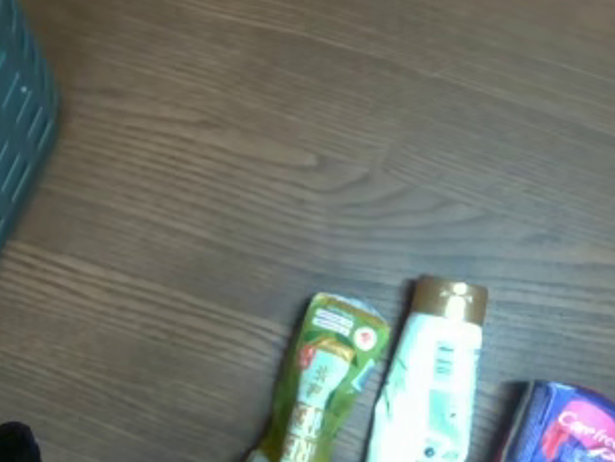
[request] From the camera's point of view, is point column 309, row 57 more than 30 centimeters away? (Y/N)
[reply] Y
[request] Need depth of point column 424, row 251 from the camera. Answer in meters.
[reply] 0.46 meters
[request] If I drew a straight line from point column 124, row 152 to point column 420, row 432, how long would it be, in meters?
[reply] 0.28 meters
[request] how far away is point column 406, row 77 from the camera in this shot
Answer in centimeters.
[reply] 49 centimeters
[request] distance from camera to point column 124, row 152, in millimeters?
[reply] 476 millimeters
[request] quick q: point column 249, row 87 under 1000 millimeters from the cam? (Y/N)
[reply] Y
